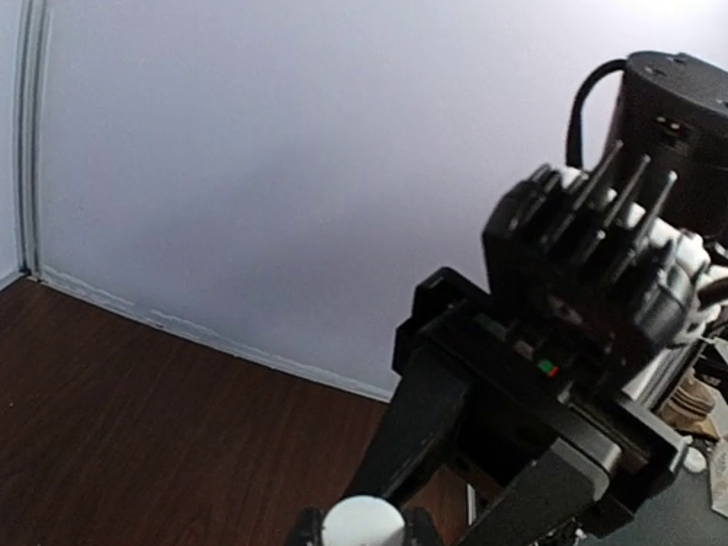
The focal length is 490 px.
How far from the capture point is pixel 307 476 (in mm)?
504

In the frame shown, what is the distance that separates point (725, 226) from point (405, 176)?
446mm

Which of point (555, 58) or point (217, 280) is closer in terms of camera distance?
point (555, 58)

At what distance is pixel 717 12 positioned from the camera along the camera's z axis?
42.6 cm

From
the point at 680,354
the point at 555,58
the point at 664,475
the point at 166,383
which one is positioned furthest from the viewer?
the point at 680,354

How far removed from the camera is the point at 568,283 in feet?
0.22

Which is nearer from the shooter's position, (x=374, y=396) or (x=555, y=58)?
(x=555, y=58)

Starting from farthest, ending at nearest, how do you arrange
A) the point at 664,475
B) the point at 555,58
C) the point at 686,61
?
the point at 555,58, the point at 686,61, the point at 664,475

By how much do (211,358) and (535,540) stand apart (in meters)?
0.57

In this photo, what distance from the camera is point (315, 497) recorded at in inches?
19.04

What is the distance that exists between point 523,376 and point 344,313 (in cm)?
53.0

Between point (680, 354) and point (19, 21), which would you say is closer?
point (19, 21)

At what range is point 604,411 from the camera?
0.417ft

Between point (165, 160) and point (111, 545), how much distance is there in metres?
0.46

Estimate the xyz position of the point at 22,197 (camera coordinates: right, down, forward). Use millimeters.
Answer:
(-525, -118, 624)

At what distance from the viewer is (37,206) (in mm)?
647

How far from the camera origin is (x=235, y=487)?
464 millimetres

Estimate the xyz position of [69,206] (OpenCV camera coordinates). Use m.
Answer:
(-0.443, -0.102, 0.643)

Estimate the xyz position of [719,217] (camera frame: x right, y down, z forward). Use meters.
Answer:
(0.122, -0.019, 0.137)

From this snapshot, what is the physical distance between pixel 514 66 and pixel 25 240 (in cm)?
74.9

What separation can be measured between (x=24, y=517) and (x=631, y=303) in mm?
507

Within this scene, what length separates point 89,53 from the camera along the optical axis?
54.6 cm

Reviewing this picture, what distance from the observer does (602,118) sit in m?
0.51
